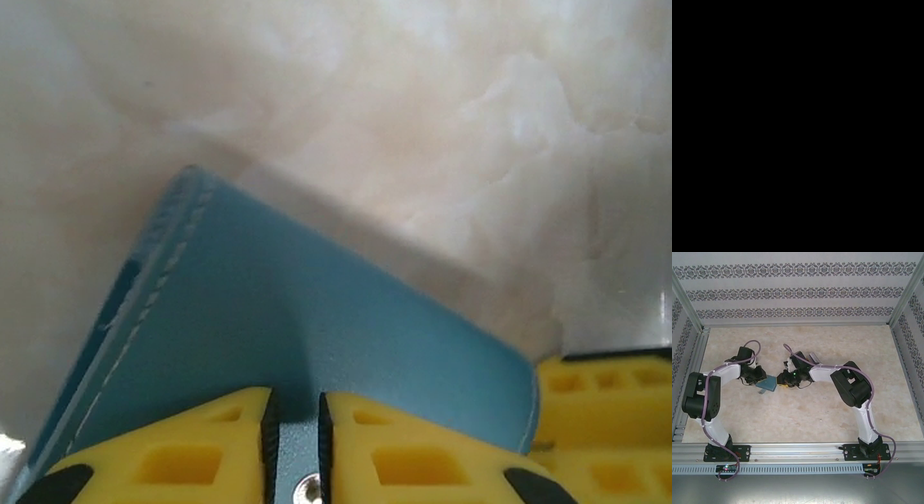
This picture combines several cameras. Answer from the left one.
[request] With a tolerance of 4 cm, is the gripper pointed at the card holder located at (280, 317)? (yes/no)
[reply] yes
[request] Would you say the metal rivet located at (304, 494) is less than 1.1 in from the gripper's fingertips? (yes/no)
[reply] yes
